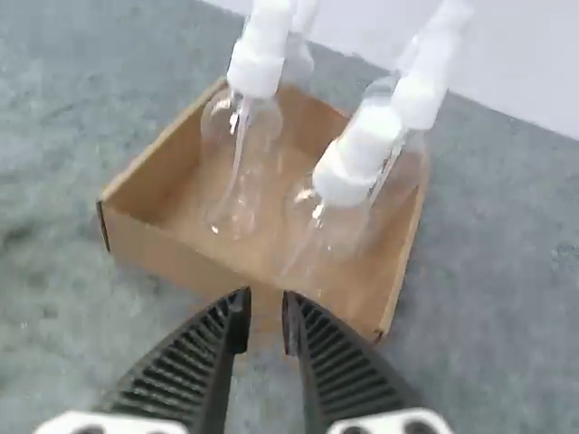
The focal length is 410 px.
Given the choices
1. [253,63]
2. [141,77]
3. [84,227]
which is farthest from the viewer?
[141,77]

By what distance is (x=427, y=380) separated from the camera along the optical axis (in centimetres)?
27.0

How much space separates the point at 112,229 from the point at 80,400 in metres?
0.091

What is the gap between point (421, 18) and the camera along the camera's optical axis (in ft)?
1.559

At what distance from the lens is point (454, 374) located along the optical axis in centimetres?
27.6

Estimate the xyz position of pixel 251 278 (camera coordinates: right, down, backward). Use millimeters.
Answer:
(-26, 34, -227)

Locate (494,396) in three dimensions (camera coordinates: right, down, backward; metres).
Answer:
(0.131, 0.119, -0.273)

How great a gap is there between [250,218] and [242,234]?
1.3 cm

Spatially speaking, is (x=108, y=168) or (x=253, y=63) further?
(x=108, y=168)

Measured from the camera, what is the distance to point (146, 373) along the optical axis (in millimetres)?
89

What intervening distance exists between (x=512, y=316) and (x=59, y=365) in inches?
12.00

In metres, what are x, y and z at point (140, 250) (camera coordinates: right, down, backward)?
(-0.092, 0.019, -0.240)

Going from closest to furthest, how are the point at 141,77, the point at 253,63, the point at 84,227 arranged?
1. the point at 253,63
2. the point at 84,227
3. the point at 141,77

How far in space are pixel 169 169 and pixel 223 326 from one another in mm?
197

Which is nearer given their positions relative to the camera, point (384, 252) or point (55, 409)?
point (55, 409)

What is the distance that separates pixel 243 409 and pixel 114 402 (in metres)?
0.165

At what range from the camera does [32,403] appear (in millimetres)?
204

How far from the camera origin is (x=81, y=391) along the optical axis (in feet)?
0.697

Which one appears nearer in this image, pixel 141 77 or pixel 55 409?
pixel 55 409

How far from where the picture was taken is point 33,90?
34.5 centimetres

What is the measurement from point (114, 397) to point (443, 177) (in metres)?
0.373

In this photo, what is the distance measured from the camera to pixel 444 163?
41.4 cm

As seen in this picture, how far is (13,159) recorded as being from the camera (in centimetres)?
29.3
